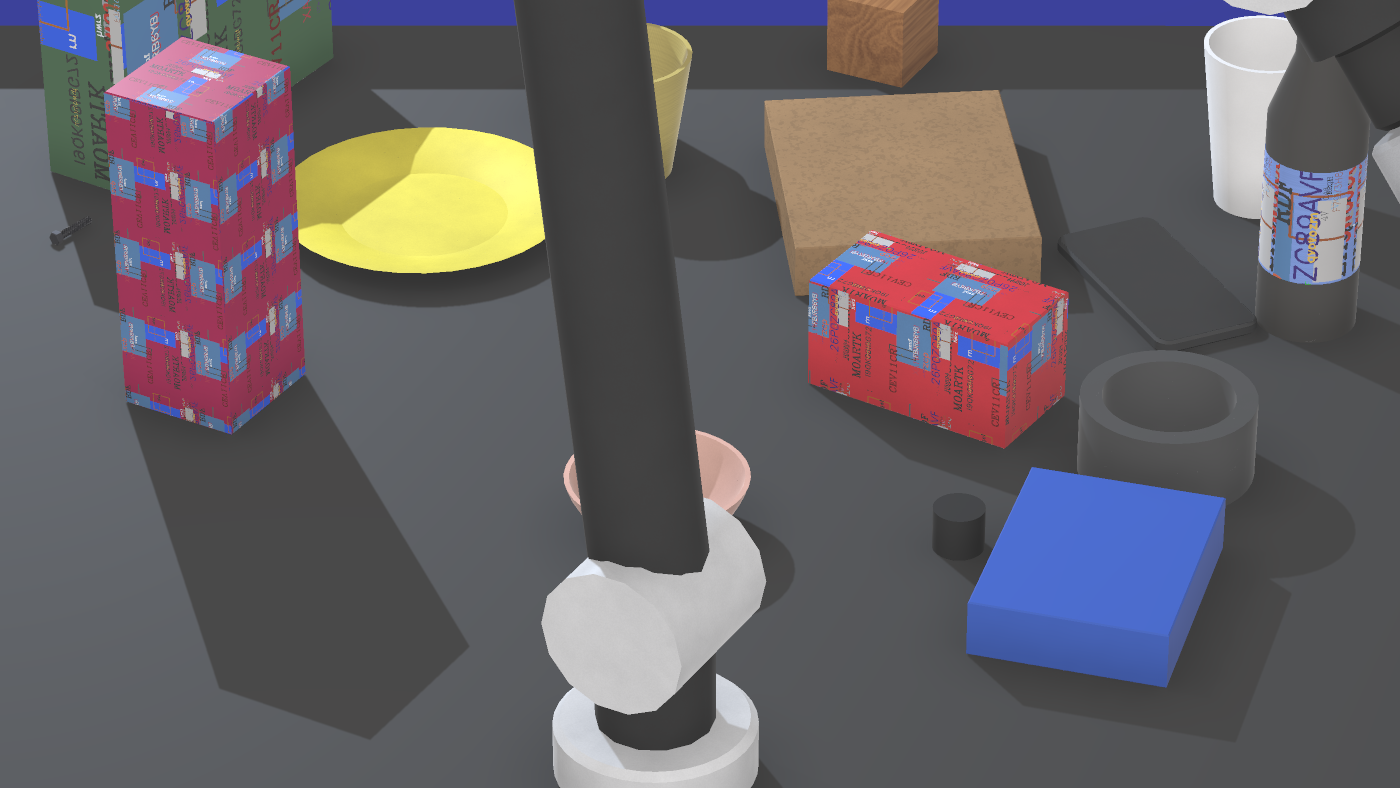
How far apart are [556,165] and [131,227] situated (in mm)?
511

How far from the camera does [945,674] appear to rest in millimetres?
2773

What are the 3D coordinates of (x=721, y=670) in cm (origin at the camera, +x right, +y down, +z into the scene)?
(1.2, 14.8, 277.7)

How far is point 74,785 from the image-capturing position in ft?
8.825

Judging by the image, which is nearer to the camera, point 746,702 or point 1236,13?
point 746,702

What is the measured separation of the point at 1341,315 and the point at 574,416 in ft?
2.163

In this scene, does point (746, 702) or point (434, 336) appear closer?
point (746, 702)

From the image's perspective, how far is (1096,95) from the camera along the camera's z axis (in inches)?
130.95

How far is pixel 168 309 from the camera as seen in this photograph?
2958 millimetres

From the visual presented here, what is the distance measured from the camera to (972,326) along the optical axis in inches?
115.89

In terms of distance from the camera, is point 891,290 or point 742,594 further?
point 891,290

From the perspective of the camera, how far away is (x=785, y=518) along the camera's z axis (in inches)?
114.33

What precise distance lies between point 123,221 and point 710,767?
0.532 meters

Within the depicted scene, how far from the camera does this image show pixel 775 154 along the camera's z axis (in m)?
3.194

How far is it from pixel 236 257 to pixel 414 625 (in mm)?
258

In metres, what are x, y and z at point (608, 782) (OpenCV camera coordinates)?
(-0.047, 0.198, 2.645)

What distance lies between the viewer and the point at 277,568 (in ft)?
9.391

